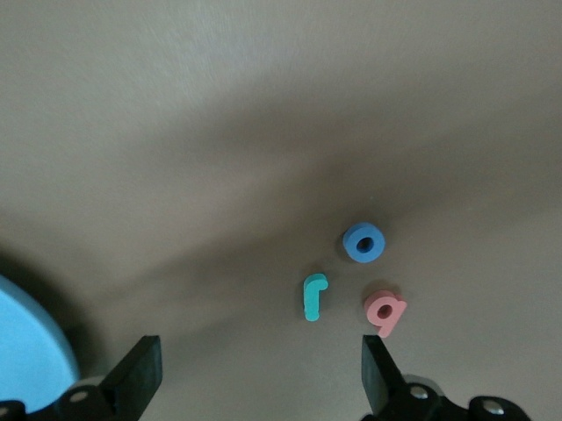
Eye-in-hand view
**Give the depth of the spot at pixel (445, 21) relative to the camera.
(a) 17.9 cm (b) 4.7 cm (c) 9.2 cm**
(a)

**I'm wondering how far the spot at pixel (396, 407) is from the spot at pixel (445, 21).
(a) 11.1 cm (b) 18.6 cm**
(b)

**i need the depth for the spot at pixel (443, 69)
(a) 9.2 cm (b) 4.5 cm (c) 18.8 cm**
(c)

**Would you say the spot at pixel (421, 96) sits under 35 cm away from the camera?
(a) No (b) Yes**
(b)

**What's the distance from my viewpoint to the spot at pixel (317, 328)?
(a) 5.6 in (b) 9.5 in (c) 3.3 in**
(b)

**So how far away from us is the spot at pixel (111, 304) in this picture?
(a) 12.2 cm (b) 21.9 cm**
(b)

